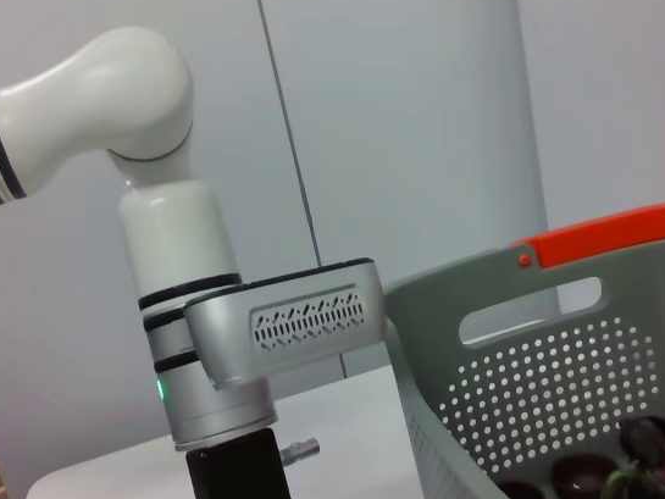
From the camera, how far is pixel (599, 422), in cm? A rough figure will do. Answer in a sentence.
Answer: The distance between the lens and pixel (599, 422) is 55 centimeters.
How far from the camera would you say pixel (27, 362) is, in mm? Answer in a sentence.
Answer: The camera is separated from pixel (27, 362) by 778 millimeters.
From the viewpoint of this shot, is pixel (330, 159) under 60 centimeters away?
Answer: No.
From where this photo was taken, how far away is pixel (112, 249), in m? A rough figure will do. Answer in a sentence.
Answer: In camera coordinates, pixel (112, 249) has a depth of 0.76 meters.
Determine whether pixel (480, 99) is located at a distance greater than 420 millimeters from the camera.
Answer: Yes.
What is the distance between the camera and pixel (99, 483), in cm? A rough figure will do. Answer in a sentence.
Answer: The estimated depth of pixel (99, 483) from the camera is 70 centimeters.
